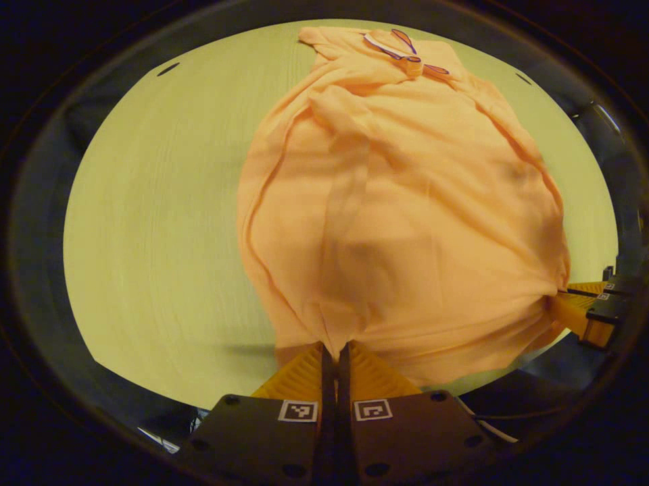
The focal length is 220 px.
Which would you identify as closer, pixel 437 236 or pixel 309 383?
pixel 309 383

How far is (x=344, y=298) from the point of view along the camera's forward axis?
136 mm

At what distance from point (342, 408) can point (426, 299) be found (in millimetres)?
101

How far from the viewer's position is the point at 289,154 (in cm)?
14.8

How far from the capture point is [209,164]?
0.536ft

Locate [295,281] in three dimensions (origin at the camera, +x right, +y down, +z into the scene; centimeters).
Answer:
(-1.9, 2.8, 13.9)

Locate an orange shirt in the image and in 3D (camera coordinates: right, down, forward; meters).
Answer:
(402,202), at (0.054, -0.032, 0.141)

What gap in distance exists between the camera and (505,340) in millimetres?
131

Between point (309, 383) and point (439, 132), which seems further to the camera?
point (439, 132)

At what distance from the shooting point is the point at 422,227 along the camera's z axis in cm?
13.8

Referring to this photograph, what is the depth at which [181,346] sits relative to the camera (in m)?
0.15

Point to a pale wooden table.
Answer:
(159, 223)

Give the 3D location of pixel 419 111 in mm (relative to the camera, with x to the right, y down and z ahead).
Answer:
(83, -135, 145)

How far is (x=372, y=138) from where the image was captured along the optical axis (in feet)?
0.46

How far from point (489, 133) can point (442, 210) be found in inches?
4.96

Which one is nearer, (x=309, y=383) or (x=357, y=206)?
(x=309, y=383)

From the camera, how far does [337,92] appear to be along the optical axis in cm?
14.4

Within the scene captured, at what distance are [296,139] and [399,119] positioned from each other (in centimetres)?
8.7

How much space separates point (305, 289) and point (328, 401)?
8.3cm
